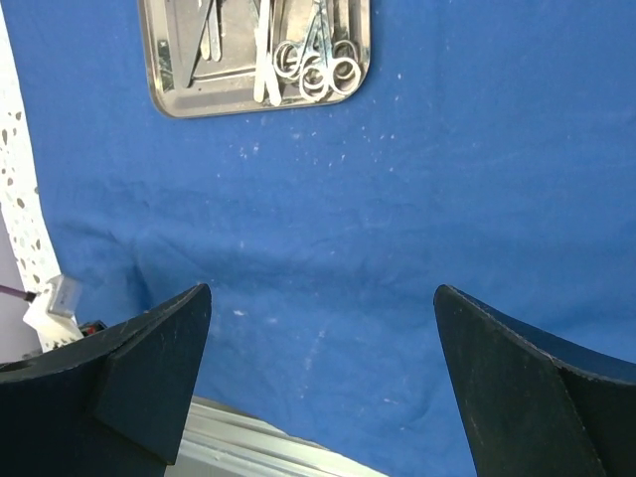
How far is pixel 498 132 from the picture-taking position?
273 millimetres

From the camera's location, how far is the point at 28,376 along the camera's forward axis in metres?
0.06

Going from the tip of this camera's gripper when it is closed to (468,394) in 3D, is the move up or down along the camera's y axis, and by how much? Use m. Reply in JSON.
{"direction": "down", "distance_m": 0.026}

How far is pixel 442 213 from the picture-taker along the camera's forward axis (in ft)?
0.99

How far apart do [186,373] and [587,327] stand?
27.6cm

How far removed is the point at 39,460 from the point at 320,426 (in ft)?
1.28

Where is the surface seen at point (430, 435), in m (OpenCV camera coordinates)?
(0.095, 0.174, 0.353)

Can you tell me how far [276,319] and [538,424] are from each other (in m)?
0.35

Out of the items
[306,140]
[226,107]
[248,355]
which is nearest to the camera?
[306,140]

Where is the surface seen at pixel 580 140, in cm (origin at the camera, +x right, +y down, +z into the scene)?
(16.5, -6.8, 25.1)

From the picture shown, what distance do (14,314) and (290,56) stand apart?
726 mm

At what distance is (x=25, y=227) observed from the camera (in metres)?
0.62

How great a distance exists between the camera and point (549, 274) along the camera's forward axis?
0.28 m

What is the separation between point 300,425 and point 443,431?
0.527ft

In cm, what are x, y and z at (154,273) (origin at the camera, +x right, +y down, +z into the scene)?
(-21.6, 3.7, 49.0)

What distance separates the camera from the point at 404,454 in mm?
372

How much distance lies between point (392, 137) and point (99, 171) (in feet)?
1.27

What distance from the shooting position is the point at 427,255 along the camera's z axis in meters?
0.32

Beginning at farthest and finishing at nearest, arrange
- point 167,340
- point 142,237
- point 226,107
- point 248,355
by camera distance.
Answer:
1. point 142,237
2. point 248,355
3. point 226,107
4. point 167,340

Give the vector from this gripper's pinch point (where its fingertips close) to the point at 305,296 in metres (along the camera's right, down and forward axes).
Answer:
(-0.019, 0.033, 0.235)

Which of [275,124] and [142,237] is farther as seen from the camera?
[142,237]

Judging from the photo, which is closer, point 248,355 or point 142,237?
point 248,355

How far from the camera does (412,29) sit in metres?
0.28

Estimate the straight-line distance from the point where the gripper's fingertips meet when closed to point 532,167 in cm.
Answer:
19.9

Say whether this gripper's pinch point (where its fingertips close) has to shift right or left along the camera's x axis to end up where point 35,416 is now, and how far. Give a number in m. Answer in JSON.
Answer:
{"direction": "left", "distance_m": 0.043}

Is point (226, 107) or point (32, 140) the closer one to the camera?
point (226, 107)

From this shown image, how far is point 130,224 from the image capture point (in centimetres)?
49.0
